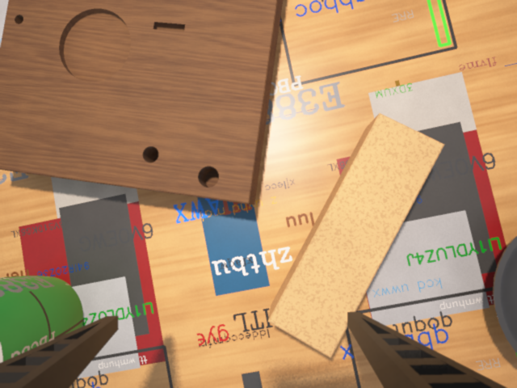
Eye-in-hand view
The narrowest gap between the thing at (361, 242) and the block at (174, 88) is 4 centimeters.
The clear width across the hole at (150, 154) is 1 centimeter.
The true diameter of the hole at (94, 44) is 4 centimeters.
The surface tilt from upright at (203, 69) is 90 degrees.
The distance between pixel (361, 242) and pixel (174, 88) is 13 centimeters.
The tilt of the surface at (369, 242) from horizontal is 0 degrees.
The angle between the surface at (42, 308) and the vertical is 4 degrees.
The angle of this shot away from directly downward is 6 degrees.
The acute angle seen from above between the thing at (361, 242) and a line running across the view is 62 degrees.
